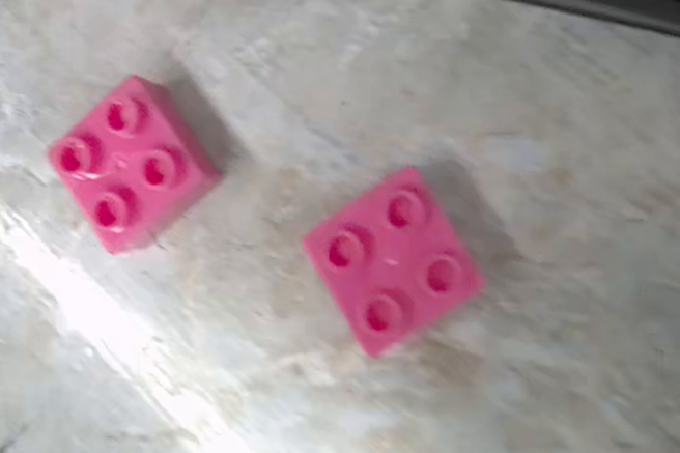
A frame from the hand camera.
Is the breadth of the square pink plastic brick seen at (390, 256) smaller than 4.2 cm? yes
What's the camera depth reading for the square pink plastic brick seen at (390, 256)? Roughly is fine. 16 cm
